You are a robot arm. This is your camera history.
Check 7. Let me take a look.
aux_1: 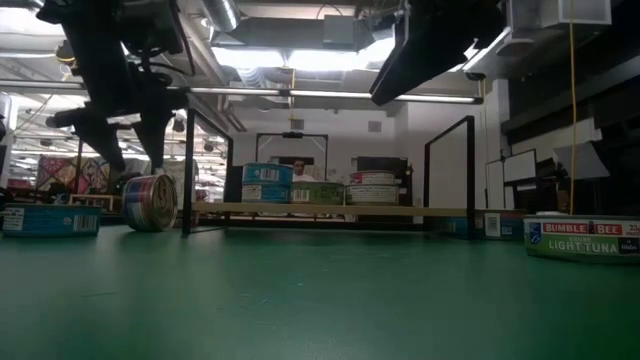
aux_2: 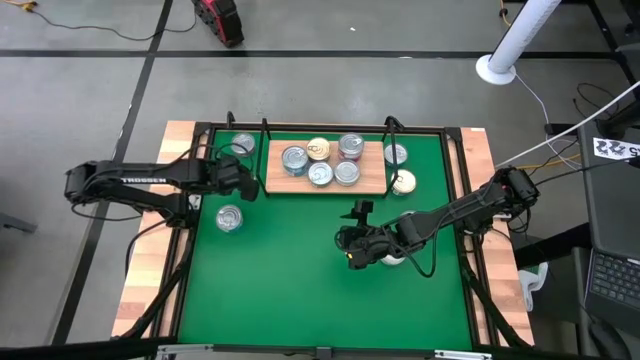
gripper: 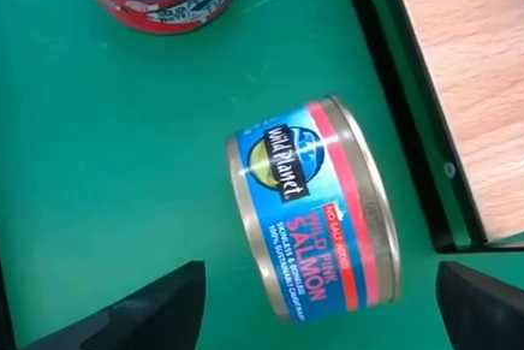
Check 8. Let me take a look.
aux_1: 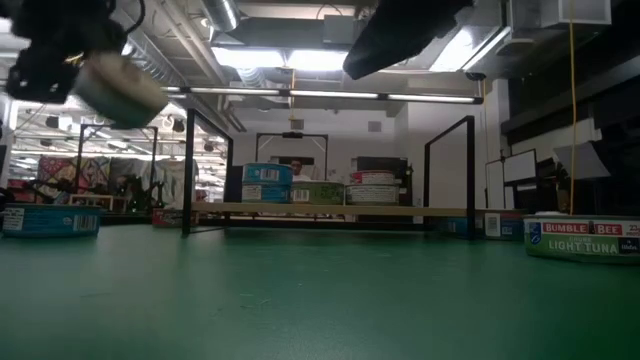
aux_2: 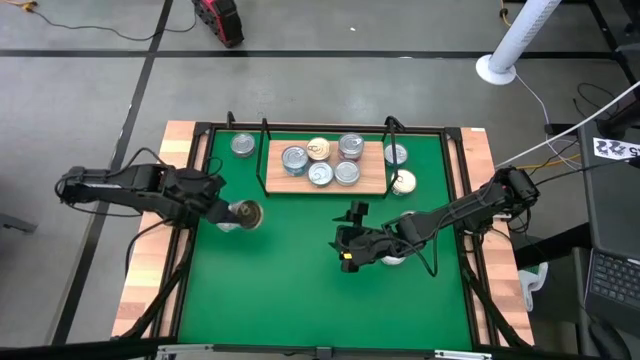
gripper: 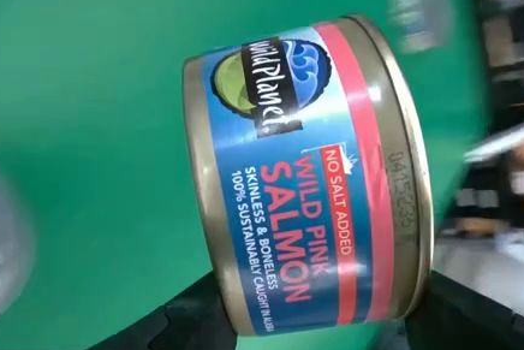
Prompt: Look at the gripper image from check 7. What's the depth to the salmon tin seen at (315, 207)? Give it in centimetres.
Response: roughly 12.1 cm

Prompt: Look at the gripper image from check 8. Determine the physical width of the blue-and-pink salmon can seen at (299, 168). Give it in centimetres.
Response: roughly 4.5 cm

